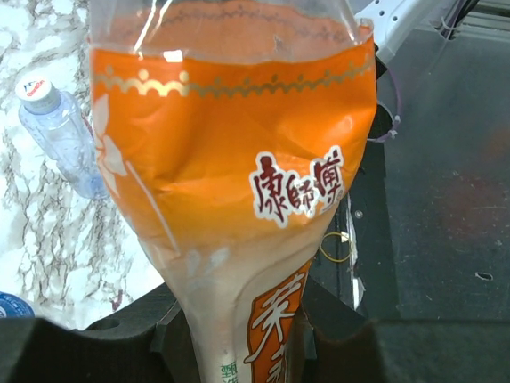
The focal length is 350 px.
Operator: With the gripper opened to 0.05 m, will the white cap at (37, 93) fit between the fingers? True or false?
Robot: True.
